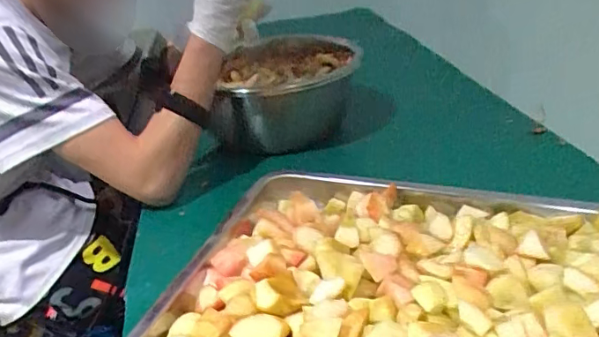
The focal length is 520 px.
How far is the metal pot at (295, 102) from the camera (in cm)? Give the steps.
Opposite edges: (215, 94), (349, 94)
Real span ~ 22.1 cm
Span in pixels = 349 - 215 = 134 px
Distance = focal length * real span / span in pixels = 520 * 22.1 / 134 = 85.8 cm
